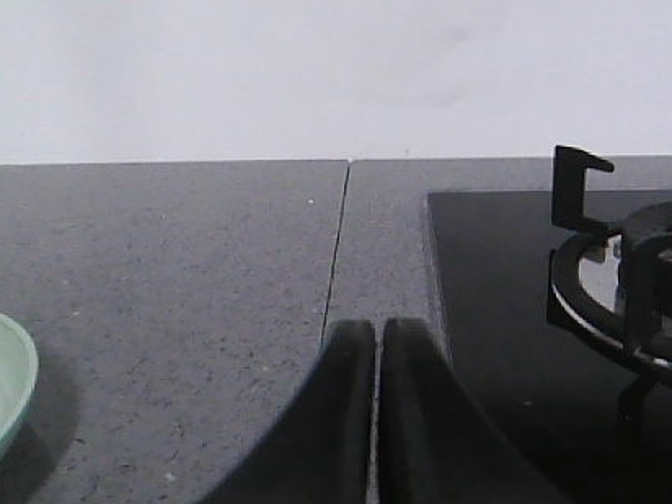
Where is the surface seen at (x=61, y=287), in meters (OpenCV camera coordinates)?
(-0.144, 0.018, 0.440)

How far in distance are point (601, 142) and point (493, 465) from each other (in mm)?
620

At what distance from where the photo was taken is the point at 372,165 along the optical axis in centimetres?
56.1

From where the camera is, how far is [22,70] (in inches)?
26.12

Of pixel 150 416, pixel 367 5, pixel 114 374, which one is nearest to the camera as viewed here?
pixel 150 416

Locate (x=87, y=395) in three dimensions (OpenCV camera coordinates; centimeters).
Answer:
(-10.1, 5.8, 34.3)

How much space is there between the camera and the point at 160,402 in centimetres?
33.5

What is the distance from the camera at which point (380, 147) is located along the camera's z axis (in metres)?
0.671

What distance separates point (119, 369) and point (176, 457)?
72 mm

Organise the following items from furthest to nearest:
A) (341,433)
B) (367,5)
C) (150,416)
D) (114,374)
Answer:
(367,5)
(114,374)
(150,416)
(341,433)

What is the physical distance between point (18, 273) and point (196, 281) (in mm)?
103

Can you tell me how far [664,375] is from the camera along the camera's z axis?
1.028 feet

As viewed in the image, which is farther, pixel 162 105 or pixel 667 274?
pixel 162 105

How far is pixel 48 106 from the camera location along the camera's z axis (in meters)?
0.675

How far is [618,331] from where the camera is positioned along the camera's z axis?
342 mm

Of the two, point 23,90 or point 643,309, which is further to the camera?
point 23,90

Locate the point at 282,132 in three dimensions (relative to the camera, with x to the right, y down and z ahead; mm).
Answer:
(-44, -99, 670)

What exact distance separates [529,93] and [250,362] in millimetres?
390

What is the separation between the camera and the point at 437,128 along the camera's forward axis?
65.9cm

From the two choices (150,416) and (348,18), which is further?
(348,18)

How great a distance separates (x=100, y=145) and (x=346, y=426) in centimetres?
63.4

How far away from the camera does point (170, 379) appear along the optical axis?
350mm

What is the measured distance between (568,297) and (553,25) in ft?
1.087
